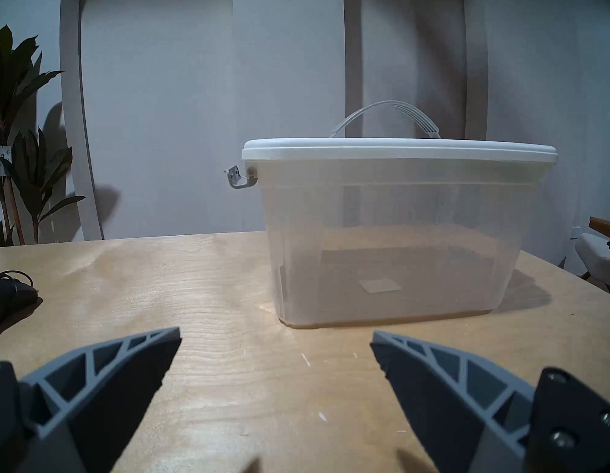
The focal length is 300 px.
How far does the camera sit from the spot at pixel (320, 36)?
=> It's roughly 1.27 m from the lens.
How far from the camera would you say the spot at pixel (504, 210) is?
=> Looks like 0.27 m.
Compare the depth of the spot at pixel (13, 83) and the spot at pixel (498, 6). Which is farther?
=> The spot at pixel (498, 6), by depth.
